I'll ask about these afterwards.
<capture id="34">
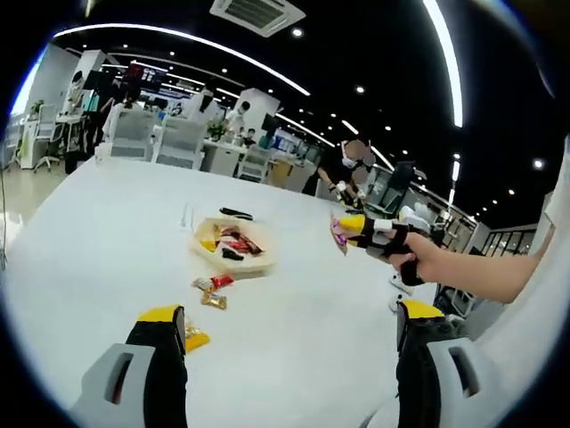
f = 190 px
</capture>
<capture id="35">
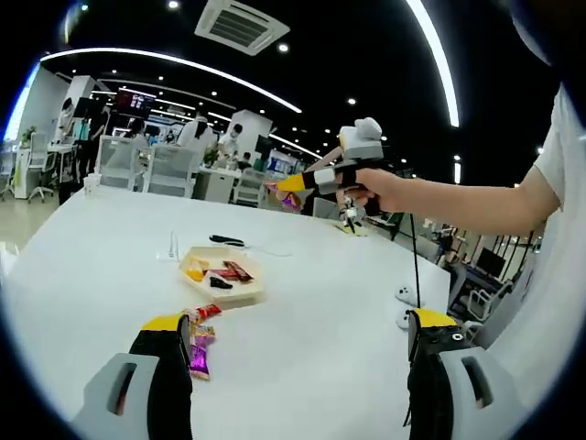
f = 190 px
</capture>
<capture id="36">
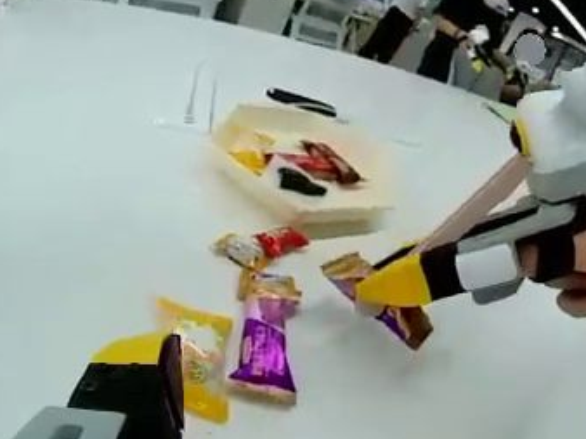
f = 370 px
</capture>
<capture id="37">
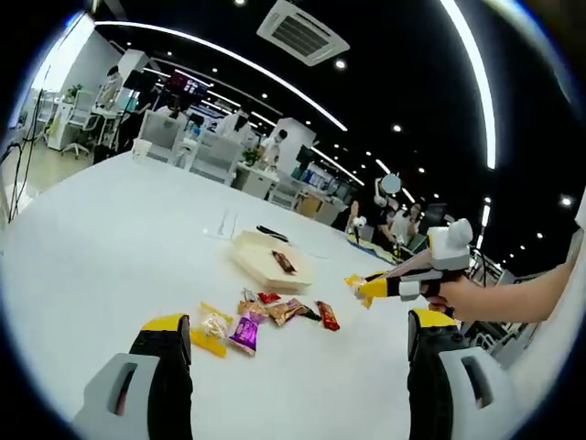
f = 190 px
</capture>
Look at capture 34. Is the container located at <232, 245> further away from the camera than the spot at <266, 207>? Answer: No
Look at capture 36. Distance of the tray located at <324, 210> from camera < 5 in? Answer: No
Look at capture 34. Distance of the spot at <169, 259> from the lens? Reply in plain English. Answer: Depth: 12.7 in.
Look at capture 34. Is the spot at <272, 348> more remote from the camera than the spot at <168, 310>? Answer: Yes
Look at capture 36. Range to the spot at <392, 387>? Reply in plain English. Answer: I'd estimate 9.1 in.
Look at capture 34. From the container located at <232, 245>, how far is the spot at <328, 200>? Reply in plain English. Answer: Somewhere around 54.7 in.
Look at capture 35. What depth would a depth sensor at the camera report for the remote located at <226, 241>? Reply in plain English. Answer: The depth is 23.5 in.
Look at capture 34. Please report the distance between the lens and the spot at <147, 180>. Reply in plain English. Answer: Around 22.6 in.
